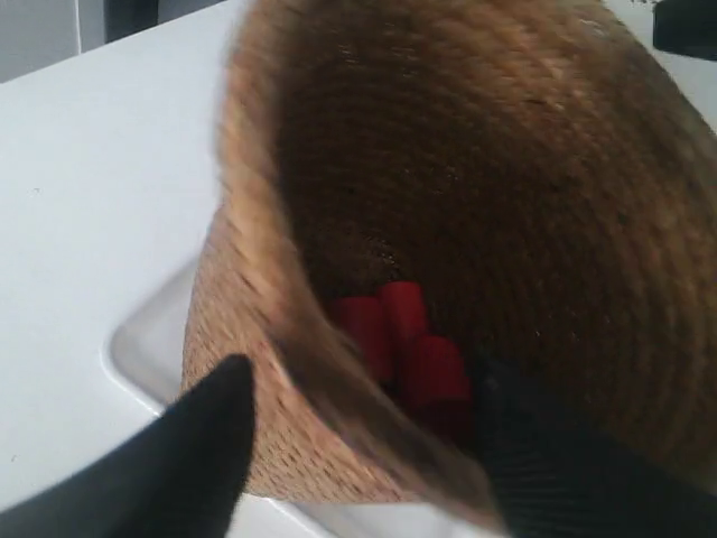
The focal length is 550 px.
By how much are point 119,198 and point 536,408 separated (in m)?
0.400

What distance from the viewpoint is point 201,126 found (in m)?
0.504

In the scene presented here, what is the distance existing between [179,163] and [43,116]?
0.376 ft

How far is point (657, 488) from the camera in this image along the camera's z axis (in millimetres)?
70

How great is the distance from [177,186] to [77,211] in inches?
3.00

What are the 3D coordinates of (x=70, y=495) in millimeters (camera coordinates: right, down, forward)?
(-36, 32, 70)

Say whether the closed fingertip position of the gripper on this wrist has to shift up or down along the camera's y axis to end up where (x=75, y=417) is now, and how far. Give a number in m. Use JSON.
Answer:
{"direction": "down", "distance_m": 0.070}

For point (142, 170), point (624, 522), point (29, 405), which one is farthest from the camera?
point (142, 170)

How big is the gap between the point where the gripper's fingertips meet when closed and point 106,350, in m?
0.289

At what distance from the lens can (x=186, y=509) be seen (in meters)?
0.090

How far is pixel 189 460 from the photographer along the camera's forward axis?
0.089m

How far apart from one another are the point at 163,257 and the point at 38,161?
12.8 centimetres

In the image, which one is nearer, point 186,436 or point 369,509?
point 186,436

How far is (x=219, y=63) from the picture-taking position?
56.8 centimetres

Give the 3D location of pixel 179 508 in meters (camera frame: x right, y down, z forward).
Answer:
(-0.028, 0.042, 0.089)

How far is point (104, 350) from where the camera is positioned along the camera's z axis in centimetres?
35.6

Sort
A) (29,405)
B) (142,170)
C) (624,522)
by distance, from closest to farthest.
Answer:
(624,522) < (29,405) < (142,170)

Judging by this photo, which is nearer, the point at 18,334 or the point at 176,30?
the point at 18,334

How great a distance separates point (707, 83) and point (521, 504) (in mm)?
933

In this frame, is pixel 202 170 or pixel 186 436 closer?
pixel 186 436

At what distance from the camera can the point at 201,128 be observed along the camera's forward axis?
0.502 meters

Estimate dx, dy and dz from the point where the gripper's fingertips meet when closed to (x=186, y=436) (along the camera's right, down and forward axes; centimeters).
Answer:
(-3.0, 0.0, -2.8)

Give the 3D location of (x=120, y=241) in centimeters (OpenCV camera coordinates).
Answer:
(-17.4, -0.2, 40.8)

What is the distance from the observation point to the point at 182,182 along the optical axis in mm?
458

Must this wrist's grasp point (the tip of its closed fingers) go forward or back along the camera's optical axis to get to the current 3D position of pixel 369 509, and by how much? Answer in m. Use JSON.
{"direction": "forward", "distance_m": 0.223}

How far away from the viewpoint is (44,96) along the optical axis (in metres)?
0.472

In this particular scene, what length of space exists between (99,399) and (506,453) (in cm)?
30.2
